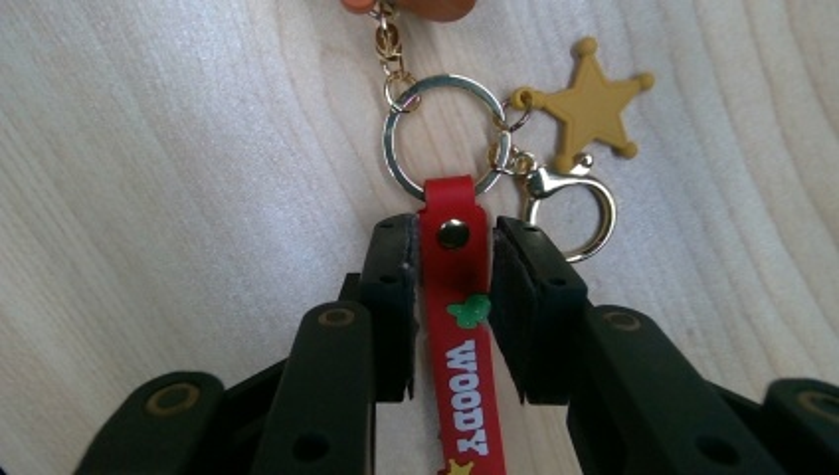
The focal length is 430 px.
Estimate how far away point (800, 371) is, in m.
0.125
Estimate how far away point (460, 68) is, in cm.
10.1
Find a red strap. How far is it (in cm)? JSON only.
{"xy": [456, 268], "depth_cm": 9.0}
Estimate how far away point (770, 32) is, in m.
0.101
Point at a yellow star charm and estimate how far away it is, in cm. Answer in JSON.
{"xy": [586, 105], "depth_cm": 10.3}
